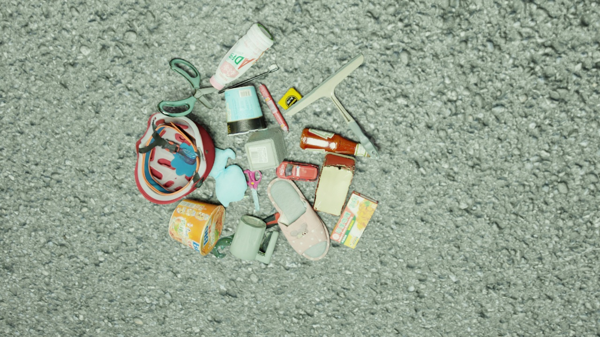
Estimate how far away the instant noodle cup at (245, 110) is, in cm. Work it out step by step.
Edge pixels: (237, 87), (247, 132)
Actual span ≈ 12.3 cm
Span in the image = sqrt((247 - 237)^2 + (132 - 87)^2) = 46 px
Focal length ≈ 430 px
Depth = focal length * actual span / span in the image = 430 * 12.3 / 46 = 115.0 cm
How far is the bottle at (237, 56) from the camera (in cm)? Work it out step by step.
Edge pixels: (267, 30), (213, 87)
Actual span ≈ 20.2 cm
Span in the image = sqrt((267 - 213)^2 + (87 - 30)^2) = 79 px
Depth = focal length * actual span / span in the image = 430 * 20.2 / 79 = 109.9 cm
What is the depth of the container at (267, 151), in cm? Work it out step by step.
Edge pixels: (246, 152), (285, 146)
Actual span ≈ 10.7 cm
Span in the image = sqrt((285 - 246)^2 + (152 - 146)^2) = 39 px
Depth = focal length * actual span / span in the image = 430 * 10.7 / 39 = 118.0 cm
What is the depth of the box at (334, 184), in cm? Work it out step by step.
Edge pixels: (342, 154), (326, 212)
Actual span ≈ 16.2 cm
Span in the image = sqrt((342 - 326)^2 + (212 - 154)^2) = 60 px
Depth = focal length * actual span / span in the image = 430 * 16.2 / 60 = 116.1 cm
